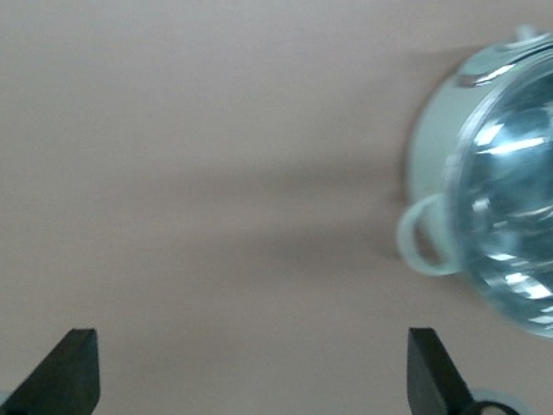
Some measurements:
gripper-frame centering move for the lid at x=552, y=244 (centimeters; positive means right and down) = 26.5, 6.7
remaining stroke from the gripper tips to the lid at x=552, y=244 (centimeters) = 33.6
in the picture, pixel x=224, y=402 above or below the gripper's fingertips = below
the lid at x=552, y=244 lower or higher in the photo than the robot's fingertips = higher
